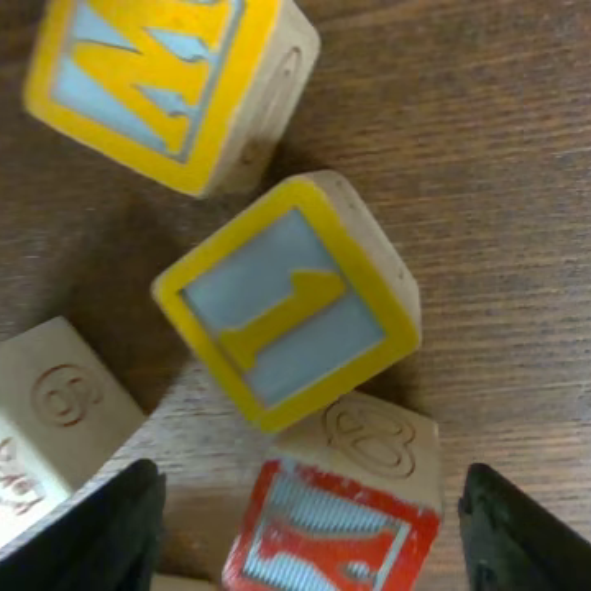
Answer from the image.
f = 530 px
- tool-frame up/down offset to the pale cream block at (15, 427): 0.9 centimeters up
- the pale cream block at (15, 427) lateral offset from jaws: 5.3 centimeters to the left
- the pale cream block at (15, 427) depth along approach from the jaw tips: 0.5 centimeters
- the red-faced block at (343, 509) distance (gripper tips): 1.1 centimeters
